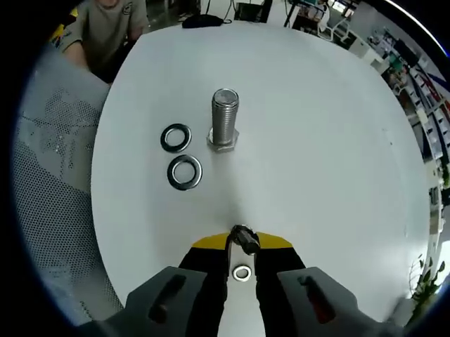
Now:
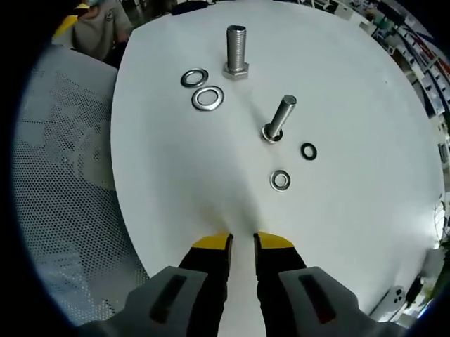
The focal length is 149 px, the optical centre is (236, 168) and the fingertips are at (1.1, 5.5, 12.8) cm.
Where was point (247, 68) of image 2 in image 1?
[236, 138]
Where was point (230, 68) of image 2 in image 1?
[215, 140]
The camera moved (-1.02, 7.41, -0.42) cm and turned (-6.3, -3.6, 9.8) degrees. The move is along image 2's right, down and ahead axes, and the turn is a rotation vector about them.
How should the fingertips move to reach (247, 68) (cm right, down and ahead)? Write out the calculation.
In image 1: (236, 138)
Lens distortion: too large to triangulate
Depth by eye: about 14.6 cm
Right of the camera: about 1.3 cm
Down from the camera: about -11.7 cm
From the fingertips = (right, down, depth) - fingertips = (1.3, -11.7, 14.6) - (1.1, 5.5, 12.8) = (0.2, -17.2, 1.8) cm
Would the fingertips close on that exact spot? no
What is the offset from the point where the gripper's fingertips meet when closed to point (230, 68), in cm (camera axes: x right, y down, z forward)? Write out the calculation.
In image 1: (215, 140)
Lens distortion: too large to triangulate
Depth by eye: about 14.1 cm
Right of the camera: about -0.7 cm
Down from the camera: about -11.3 cm
From the fingertips = (right, down, depth) - fingertips = (-0.7, -11.3, 14.1) - (1.1, 5.5, 12.8) = (-1.8, -16.8, 1.3) cm
Would the fingertips close on that exact spot? no
